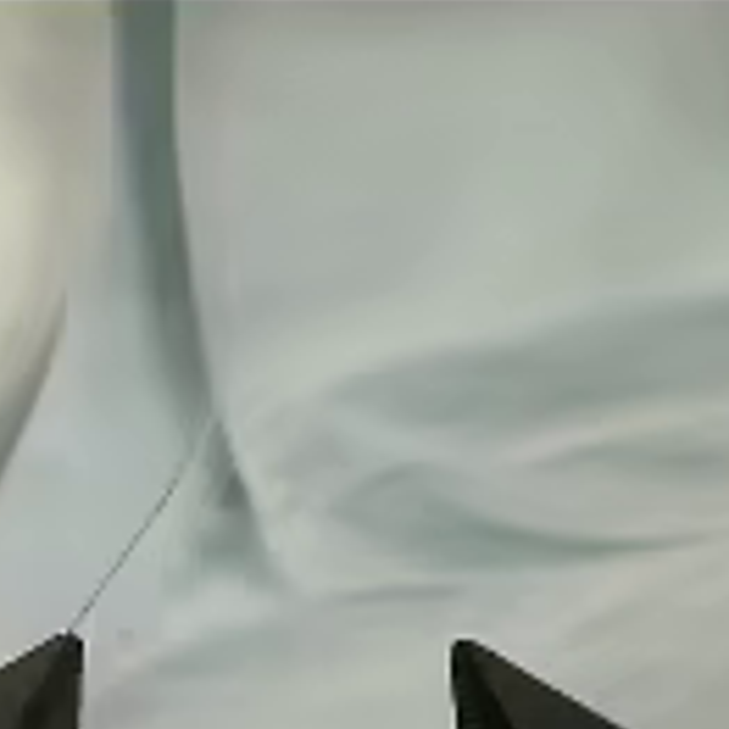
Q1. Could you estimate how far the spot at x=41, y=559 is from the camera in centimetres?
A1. 20.7

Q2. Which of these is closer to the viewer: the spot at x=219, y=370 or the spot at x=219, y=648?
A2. spot at x=219, y=370

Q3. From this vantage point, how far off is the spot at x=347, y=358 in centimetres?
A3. 20.4

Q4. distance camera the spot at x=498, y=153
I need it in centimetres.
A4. 19.3

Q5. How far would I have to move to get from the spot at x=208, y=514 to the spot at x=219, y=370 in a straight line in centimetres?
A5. 2.7

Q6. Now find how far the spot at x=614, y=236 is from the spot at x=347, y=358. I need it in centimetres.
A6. 4.4

